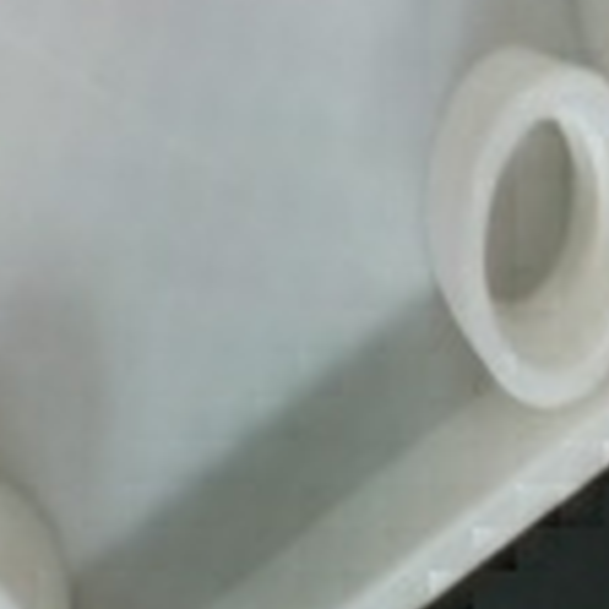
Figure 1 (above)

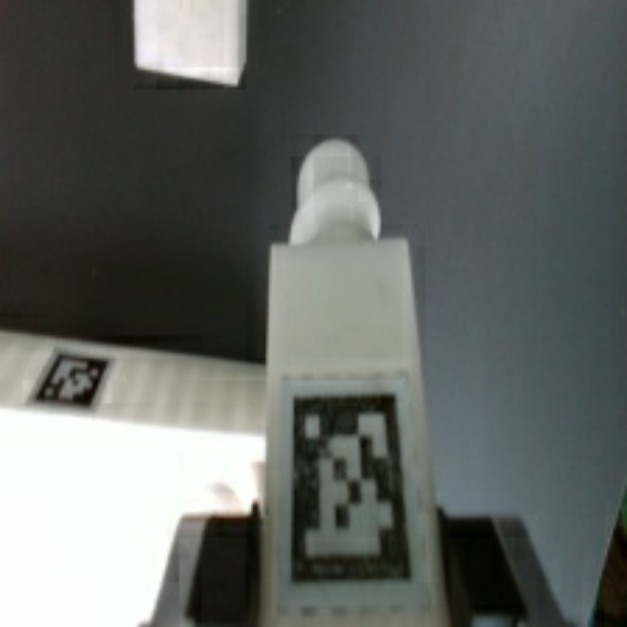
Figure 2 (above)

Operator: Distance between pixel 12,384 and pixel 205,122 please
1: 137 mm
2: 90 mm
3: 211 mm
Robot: 2
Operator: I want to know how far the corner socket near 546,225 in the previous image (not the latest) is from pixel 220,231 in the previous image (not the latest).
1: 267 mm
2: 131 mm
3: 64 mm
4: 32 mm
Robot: 3
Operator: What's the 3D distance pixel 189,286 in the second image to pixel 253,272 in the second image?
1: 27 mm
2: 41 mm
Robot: 1
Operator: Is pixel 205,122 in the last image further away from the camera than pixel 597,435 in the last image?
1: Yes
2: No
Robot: 2
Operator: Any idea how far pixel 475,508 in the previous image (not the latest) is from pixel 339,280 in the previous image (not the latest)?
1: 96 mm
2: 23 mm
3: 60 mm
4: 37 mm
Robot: 4
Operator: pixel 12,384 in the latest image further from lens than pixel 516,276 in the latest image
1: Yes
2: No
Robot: 2
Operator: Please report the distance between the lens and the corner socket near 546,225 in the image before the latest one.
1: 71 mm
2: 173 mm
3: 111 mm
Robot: 2
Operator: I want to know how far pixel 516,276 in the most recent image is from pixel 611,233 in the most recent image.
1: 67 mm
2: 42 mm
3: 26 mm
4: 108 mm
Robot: 2
